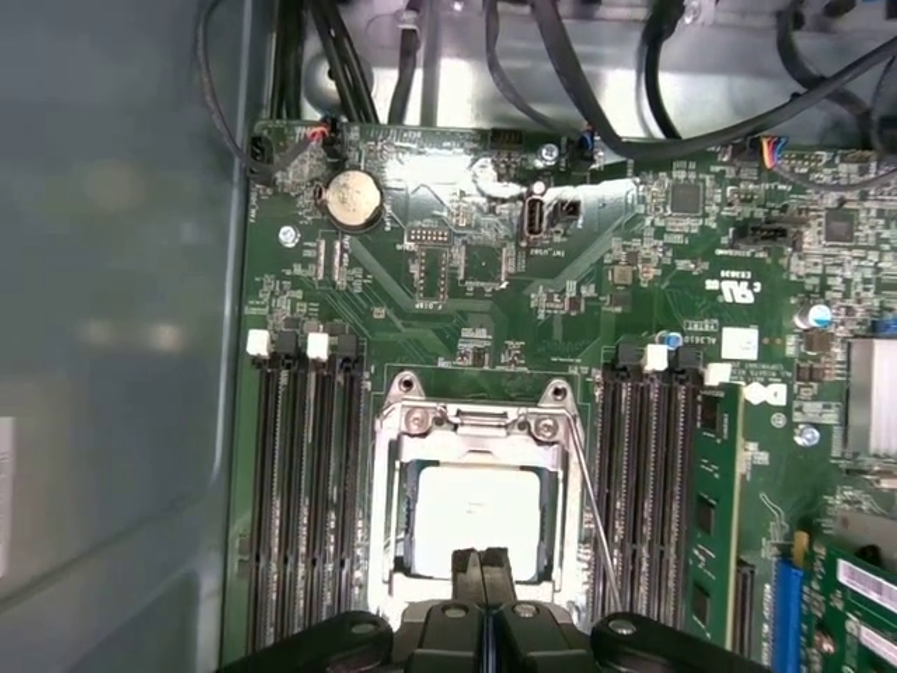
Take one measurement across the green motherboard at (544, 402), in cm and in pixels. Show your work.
Physical span ≈ 22.8 cm
Edge pixels: (236, 391), (846, 414)
Span in the image = √((846 - 236)² + (414 - 391)²) = 610 px
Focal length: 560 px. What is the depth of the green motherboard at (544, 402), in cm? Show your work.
Distance from the camera = focal length × physical span / span in the image = 560 × 22.8 / 610 = 20.9 cm
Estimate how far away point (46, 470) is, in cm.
11.3
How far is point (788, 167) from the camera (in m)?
0.208
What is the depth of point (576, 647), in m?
0.099
